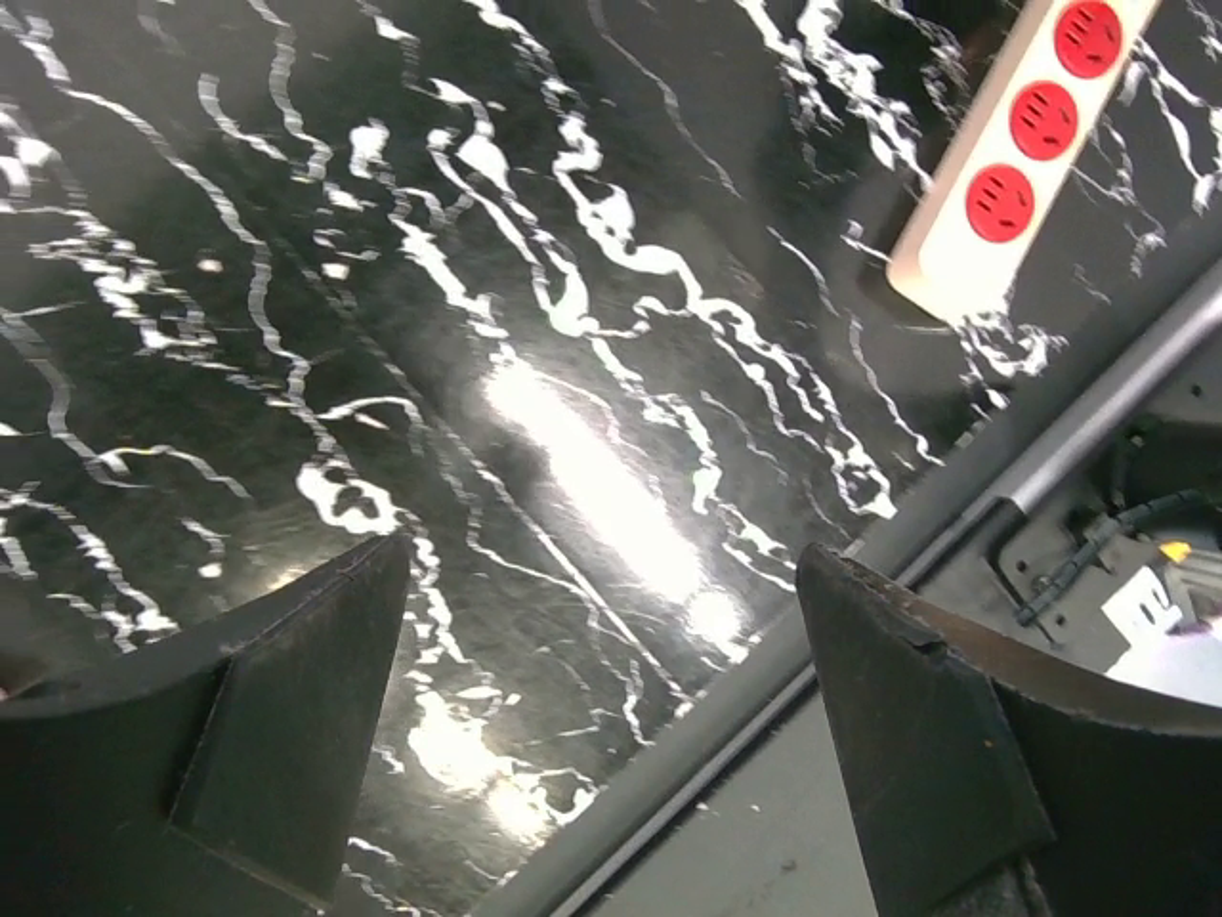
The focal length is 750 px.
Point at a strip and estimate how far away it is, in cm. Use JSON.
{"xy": [1012, 144], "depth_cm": 33.4}
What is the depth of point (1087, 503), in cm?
39.2
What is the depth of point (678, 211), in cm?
34.1
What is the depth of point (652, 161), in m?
0.336
